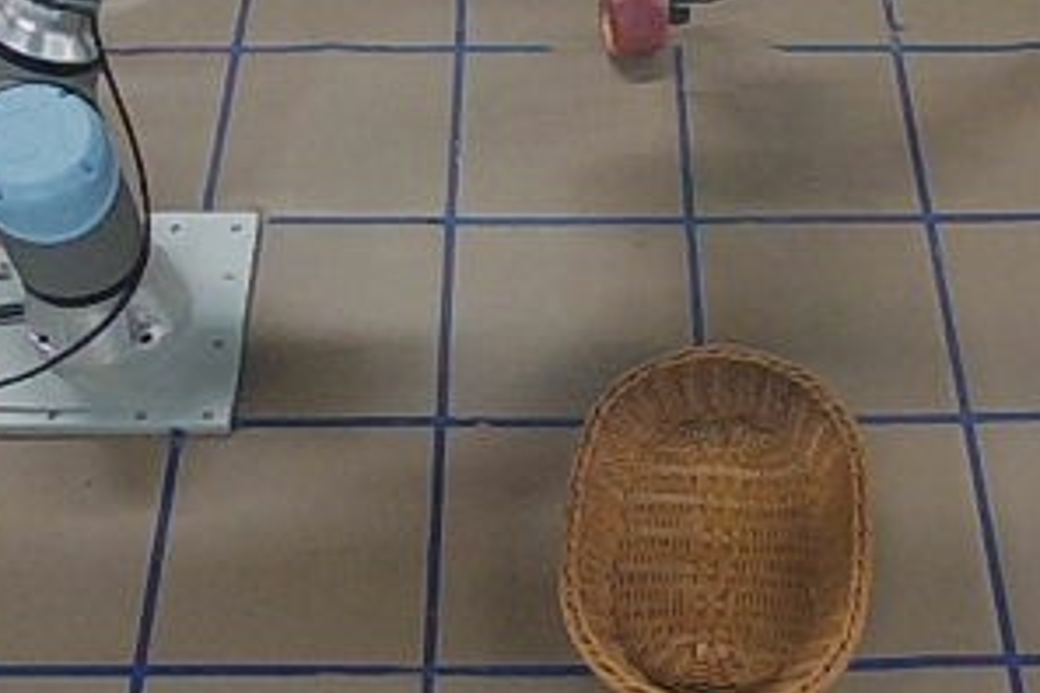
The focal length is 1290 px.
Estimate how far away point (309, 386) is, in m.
1.202
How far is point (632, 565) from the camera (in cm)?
109.2
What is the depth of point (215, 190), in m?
1.318
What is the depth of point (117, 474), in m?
1.155
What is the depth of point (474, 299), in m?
1.254
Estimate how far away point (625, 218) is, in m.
1.299
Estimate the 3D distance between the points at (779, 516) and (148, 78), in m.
0.834
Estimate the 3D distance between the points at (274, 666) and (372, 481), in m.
0.188
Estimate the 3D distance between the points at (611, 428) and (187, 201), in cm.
52.2
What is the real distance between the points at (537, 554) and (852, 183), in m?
0.527
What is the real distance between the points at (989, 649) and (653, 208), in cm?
54.5
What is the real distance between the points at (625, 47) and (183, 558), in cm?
70.9
